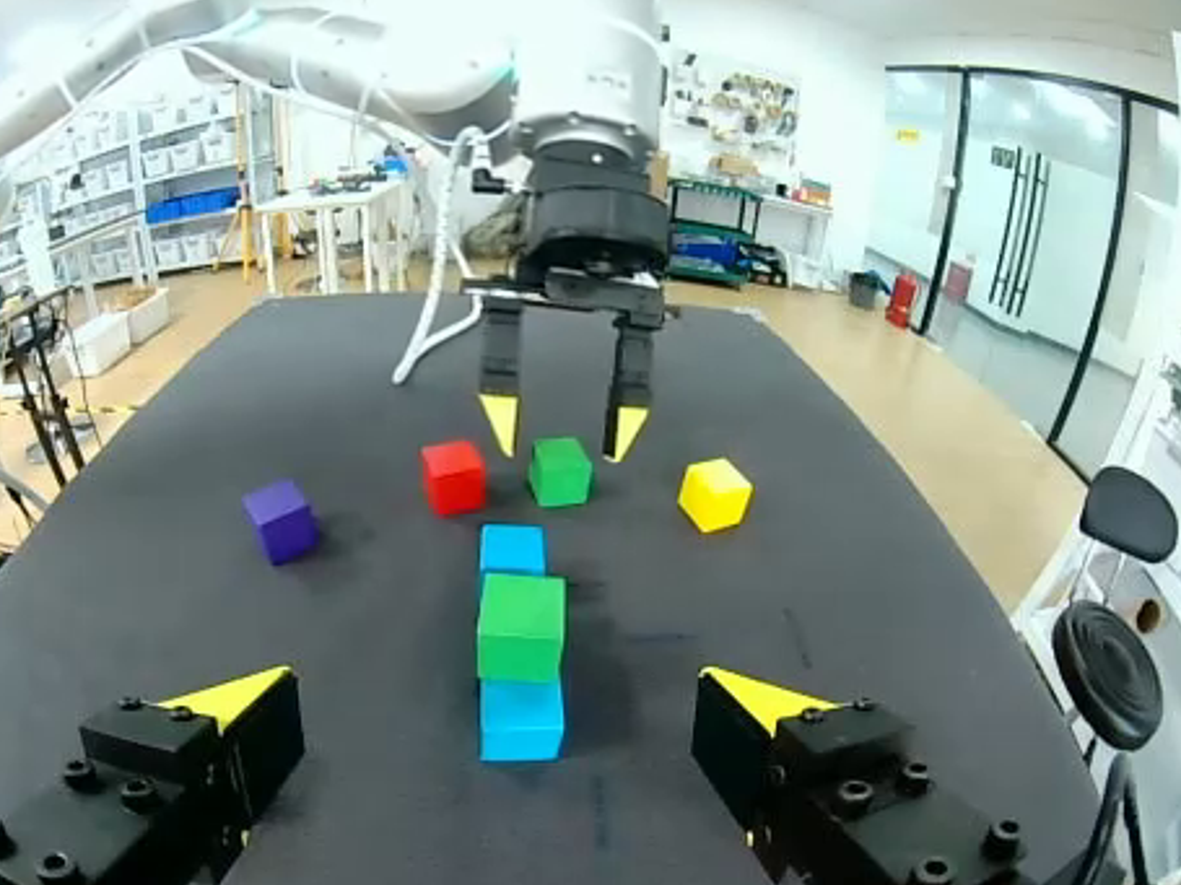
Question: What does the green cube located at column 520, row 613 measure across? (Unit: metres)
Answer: Somewhere near 0.030 m.

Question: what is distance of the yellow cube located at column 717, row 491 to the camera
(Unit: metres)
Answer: 0.306 m.

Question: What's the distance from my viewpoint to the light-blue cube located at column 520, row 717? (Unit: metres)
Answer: 0.187 m, roughly.

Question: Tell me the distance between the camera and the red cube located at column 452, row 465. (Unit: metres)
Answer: Approximately 0.314 m.

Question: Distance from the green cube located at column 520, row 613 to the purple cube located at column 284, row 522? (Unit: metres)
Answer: approx 0.152 m

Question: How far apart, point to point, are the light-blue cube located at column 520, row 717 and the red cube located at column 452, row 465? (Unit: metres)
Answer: It comes to 0.163 m.

